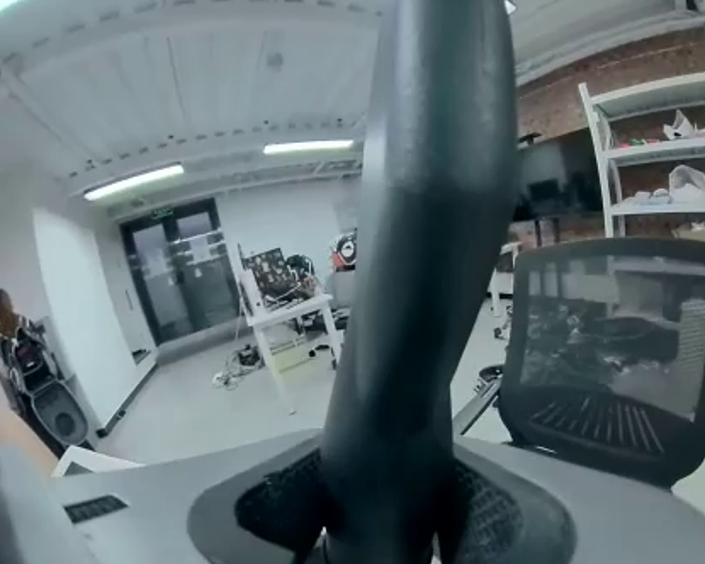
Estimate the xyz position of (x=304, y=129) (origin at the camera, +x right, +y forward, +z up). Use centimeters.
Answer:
(-77.8, 381.5, 239.3)

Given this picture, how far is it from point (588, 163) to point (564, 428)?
2.456 metres

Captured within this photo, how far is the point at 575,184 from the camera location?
184.1 cm

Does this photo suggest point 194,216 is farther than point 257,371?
Yes

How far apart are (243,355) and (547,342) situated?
3437mm

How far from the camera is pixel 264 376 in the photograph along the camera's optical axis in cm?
278.4

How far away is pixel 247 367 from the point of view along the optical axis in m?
3.007

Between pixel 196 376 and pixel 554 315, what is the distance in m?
4.181

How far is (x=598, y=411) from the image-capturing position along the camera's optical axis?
1.230ft

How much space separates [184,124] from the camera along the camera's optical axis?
9.125ft

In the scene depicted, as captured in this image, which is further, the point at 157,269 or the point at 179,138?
the point at 157,269

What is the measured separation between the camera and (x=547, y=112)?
7.124 ft

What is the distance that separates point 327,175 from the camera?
18.472ft

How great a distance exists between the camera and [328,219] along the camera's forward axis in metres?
5.882

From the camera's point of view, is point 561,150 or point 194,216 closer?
point 561,150

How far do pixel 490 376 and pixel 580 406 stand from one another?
4.056ft

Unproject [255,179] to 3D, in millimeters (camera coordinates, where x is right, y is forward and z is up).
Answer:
(-1956, 4984, 2074)
